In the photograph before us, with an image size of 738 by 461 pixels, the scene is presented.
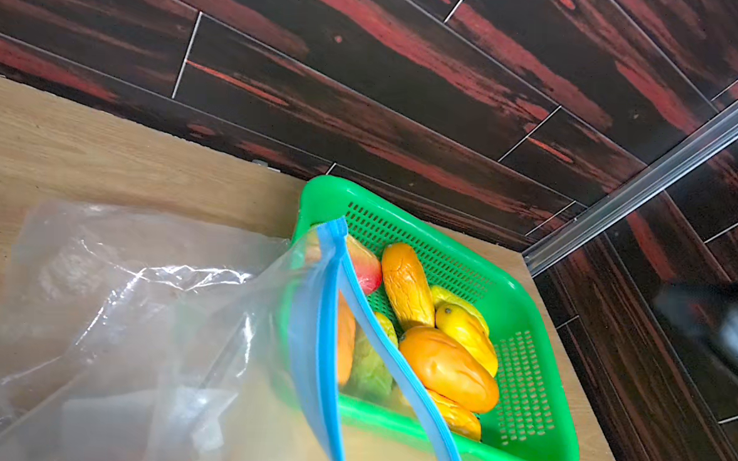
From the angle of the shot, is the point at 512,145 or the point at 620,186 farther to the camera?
the point at 620,186

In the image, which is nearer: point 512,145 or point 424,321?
point 424,321

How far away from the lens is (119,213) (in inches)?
15.51

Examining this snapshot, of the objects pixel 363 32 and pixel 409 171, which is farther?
pixel 409 171

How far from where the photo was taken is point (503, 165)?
687mm

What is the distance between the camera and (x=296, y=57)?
47.1 cm

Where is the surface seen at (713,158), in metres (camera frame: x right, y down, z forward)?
(0.545, -0.105, 0.719)

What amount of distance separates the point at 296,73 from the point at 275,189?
0.480 feet

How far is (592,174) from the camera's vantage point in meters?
0.754

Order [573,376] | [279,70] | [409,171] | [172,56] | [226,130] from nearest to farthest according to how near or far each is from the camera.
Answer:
[172,56], [279,70], [226,130], [409,171], [573,376]

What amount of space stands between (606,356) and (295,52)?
69.8cm

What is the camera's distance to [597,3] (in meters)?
0.507

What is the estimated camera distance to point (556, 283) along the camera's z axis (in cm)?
86.8

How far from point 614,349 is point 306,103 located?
25.62 inches

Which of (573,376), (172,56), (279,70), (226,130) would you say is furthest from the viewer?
(573,376)

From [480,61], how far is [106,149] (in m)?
0.436

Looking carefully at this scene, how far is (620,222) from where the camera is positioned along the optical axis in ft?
2.633

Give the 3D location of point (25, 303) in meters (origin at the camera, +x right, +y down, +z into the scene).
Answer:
(-0.271, 0.054, 0.310)

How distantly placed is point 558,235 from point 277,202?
23.14 inches

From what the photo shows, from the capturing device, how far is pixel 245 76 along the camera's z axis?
475 mm

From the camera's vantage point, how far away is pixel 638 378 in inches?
28.05

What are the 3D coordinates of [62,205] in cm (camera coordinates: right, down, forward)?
(-28.3, -2.1, 37.3)

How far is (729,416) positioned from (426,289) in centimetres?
49.1
